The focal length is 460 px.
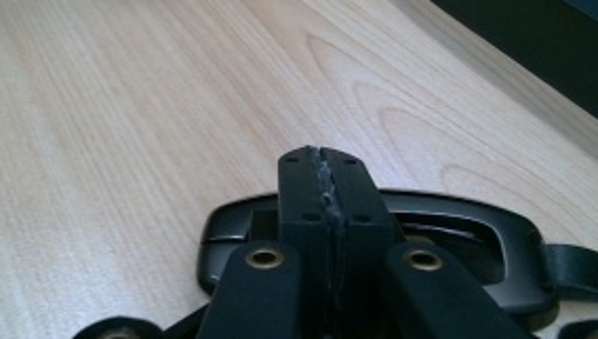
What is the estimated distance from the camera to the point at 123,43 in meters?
0.18

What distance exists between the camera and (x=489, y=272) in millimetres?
94

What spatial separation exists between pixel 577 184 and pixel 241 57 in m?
0.12

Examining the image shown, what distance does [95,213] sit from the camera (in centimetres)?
13.7

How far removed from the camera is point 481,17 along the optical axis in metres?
0.17

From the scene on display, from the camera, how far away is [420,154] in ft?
0.49

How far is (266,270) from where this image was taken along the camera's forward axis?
0.07 meters

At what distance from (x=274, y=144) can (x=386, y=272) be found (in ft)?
0.28

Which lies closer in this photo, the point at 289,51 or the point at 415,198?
the point at 415,198

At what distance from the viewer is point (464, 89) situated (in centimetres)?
16.5

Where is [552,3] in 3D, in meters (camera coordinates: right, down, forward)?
(0.081, -0.053, 0.148)

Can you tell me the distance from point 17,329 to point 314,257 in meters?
0.09

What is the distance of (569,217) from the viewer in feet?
0.45

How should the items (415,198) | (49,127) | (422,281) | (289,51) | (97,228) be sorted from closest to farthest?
(422,281) < (415,198) < (97,228) < (49,127) < (289,51)

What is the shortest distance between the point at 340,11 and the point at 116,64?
9.2cm

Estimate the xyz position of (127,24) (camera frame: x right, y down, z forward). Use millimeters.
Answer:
(-71, -60, 187)

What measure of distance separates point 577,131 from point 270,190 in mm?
103

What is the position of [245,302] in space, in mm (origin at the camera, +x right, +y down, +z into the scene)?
(-7, 18, 63)

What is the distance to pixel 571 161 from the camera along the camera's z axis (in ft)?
0.48

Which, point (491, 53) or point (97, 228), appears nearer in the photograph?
point (97, 228)

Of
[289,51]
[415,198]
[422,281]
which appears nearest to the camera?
[422,281]

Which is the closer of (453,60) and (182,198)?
(182,198)

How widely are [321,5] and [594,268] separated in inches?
5.41
